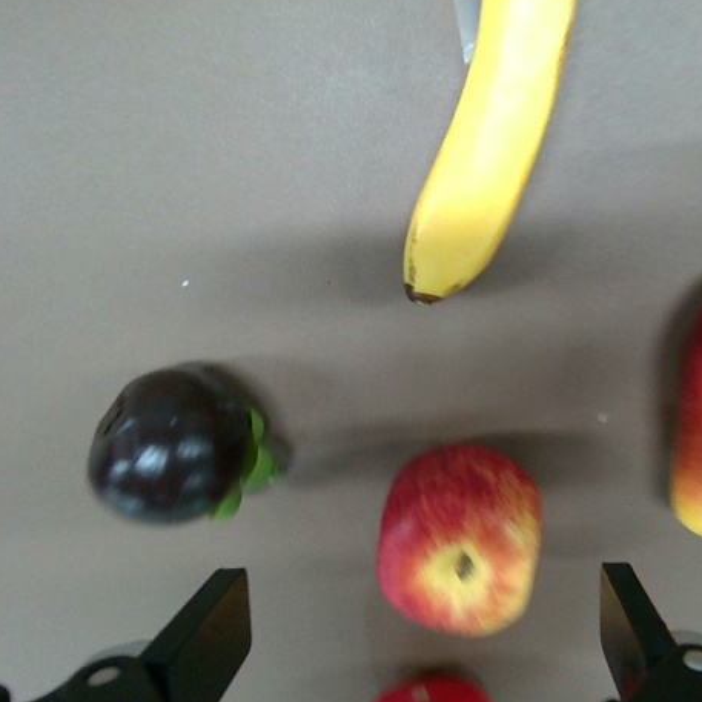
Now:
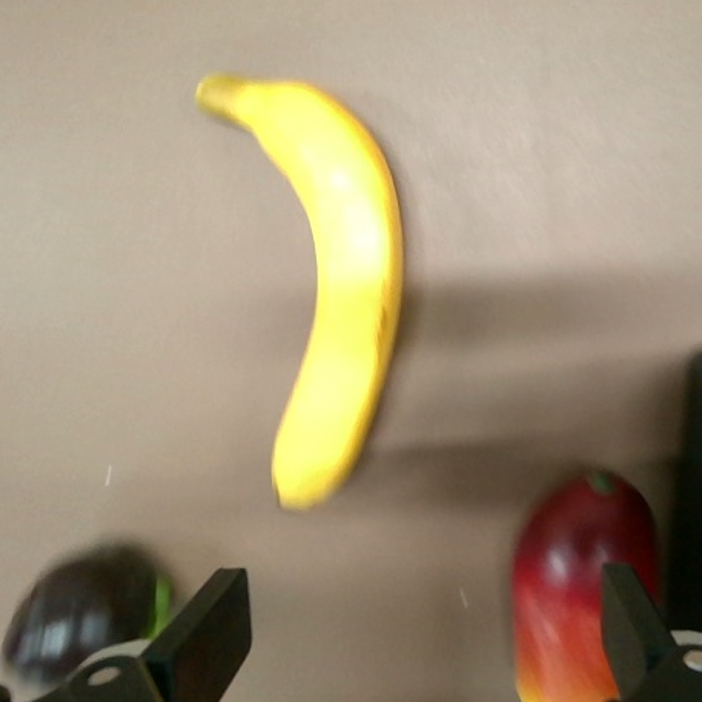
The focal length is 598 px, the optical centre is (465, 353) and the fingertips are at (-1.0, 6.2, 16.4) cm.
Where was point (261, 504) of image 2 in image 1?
[373, 314]
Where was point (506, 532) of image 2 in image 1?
[653, 333]
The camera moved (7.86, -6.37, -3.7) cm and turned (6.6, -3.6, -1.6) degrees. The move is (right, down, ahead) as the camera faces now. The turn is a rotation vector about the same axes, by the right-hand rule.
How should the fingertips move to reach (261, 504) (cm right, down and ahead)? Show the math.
Match in image 1: (373, 314)
Lens distortion: small
With the camera's turn undone = (373, 314) rotated by (-6.6, 3.6, 1.6) degrees = (411, 381)
Parallax in x = 411 - 261 = 150 px
Pixels from centre = 411 - 465 = -54 px
Depth = (focal length * move right - pixels from centre * move ahead) / parallax = (598 * 7.86 - (-54) * (-3.7)) / 150 = (4700.28 - 199.8) / 150 = 4500.48 / 150 = 30.0 cm
Right of the camera = (x - centre x) * depth / focal length = (261 - 465) * 30.0 / 598 = -10.2 cm
Down from the camera = (y - centre y) * depth / focal length = (504 - 353) * 30.0 / 598 = 7.6 cm
Offset = (right, down, depth) - fingertips = (-10.2, 7.6, 30.0) - (-1.0, 6.2, 16.4) = (-9.2, 1.4, 13.6) cm
Would the fingertips close on that exact spot? no
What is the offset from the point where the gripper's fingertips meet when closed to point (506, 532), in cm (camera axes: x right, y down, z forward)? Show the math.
Match in image 1: (653, 333)
Lens distortion: small
With the camera's turn undone = (653, 333) rotated by (-6.6, 3.6, 1.6) degrees = (695, 408)
Parallax in x = 695 - 506 = 189 px
Pixels from centre = 695 - 465 = 230 px
Depth = (focal length * move right - pixels from centre * move ahead) / parallax = (598 * 7.86 - 230 * (-3.7)) / 189 = (4700.28 - (-851)) / 189 = 5551.28 / 189 = 29.4 cm
Right of the camera = (x - centre x) * depth / focal length = (506 - 465) * 29.4 / 598 = 2.0 cm
Down from the camera = (y - centre y) * depth / focal length = (532 - 353) * 29.4 / 598 = 8.8 cm
Offset = (right, down, depth) - fingertips = (2.0, 8.8, 29.4) - (-1.0, 6.2, 16.4) = (3.0, 2.6, 13.0) cm
Would the fingertips close on that exact spot? no
